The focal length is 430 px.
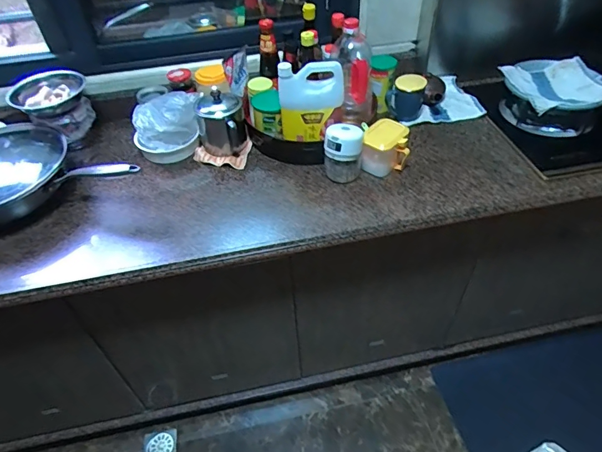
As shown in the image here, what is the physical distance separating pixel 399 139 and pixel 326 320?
546 millimetres

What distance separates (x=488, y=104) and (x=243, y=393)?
46.17 inches

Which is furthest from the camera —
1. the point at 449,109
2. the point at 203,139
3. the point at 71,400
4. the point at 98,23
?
the point at 98,23

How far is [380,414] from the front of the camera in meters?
1.42

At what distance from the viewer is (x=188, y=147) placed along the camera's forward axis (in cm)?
110.4

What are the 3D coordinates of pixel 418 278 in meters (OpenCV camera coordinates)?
(0.322, 0.144, 1.192)

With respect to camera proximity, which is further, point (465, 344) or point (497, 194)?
point (465, 344)

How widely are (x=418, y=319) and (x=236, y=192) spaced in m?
0.70

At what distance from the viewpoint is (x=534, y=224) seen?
115.4cm

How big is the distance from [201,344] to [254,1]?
111.2 cm

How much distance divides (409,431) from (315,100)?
105.9 centimetres

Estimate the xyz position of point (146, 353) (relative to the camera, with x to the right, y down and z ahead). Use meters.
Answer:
(-0.453, 0.375, 1.269)

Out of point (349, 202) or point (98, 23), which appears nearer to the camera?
point (349, 202)

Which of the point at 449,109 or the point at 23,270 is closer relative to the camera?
the point at 23,270

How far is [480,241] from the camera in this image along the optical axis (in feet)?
3.68

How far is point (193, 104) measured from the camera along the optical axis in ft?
3.65

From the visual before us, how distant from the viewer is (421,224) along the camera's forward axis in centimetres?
94.6

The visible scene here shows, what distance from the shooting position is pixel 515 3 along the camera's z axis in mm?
1464

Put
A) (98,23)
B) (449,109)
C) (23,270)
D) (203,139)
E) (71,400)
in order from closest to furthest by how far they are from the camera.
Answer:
(23,270) < (203,139) < (449,109) < (71,400) < (98,23)

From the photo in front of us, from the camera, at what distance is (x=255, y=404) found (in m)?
1.47

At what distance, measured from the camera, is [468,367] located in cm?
155.6

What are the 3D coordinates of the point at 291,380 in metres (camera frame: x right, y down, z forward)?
(-0.033, 0.504, 1.413)

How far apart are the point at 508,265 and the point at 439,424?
0.55 metres
